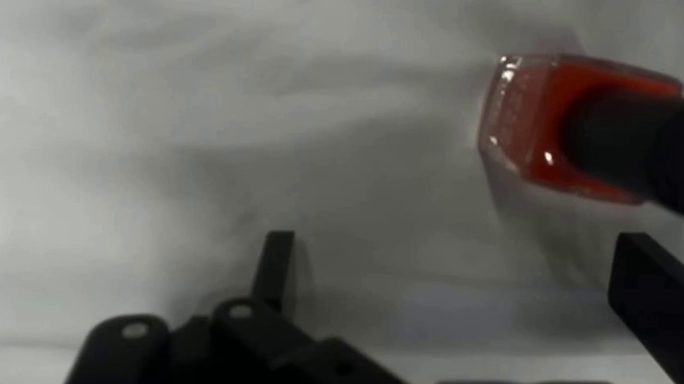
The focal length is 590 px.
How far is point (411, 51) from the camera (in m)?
0.155
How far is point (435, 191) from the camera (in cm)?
16.3
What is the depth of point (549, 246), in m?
0.165
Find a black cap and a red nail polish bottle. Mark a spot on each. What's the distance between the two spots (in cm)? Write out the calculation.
Black cap: pixel (677, 148), depth ≈ 8.2 cm
Red nail polish bottle: pixel (594, 128), depth ≈ 10.3 cm
Difference across the image ≈ 0.5 cm
Depth difference = 10.3 − 8.2 = 2.1 cm
Total distance = √(difference across the image² + depth difference²) = √(0.5² + 2.1²) = 2.2 cm
